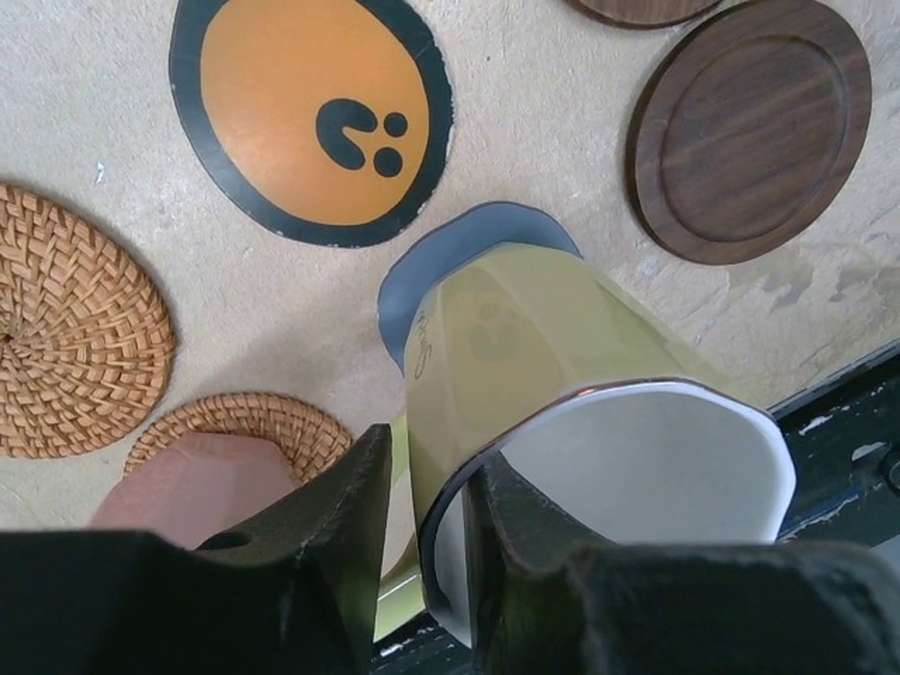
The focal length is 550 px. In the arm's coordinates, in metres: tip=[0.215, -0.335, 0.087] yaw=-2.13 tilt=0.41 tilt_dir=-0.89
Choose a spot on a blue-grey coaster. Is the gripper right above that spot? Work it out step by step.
Blue-grey coaster: at (422, 267)
Spot straight below the gripper: (426, 434)
Offset right in the image ≈ 0.006 m
Offset up in the image ≈ 0.024 m
Image right, in the arm's axes = (cos(yaw), sin(yaw)) = (cos(-2.13), sin(-2.13)) = (-0.531, -0.848)
Image up, in the arm's axes = (-sin(yaw), cos(yaw)) = (0.848, -0.531)
Move = offset right × image right + offset up × image up = 0.006 × (-0.531, -0.848) + 0.024 × (0.848, -0.531) = (0.017, -0.018) m
New position = tip + move = (0.215, -0.335) + (0.017, -0.018) = (0.232, -0.353) m
Length of the move = √(0.017² + (-0.018)²) = 0.025 m
Lined up (within 0.02 m)? 0.025 ≥ 0.02, so no
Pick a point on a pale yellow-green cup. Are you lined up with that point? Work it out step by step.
Pale yellow-green cup: at (563, 352)
Spot straight below the gripper: (426, 434)
Offset right in the image ≈ 0.027 m
Offset up in the image ≈ 0.037 m
Image right, in the arm's axes = (cos(yaw), sin(yaw)) = (cos(-2.13), sin(-2.13)) = (-0.531, -0.848)
Image up, in the arm's axes = (-sin(yaw), cos(yaw)) = (0.848, -0.531)
Move = offset right × image right + offset up × image up = 0.027 × (-0.531, -0.848) + 0.037 × (0.848, -0.531) = (0.017, -0.043) m
New position = tip + move = (0.215, -0.335) + (0.017, -0.043) = (0.232, -0.378) m
Length of the move = √(0.017² + (-0.043)²) = 0.046 m
Lined up (within 0.02 m)? 0.046 ≥ 0.02, so no
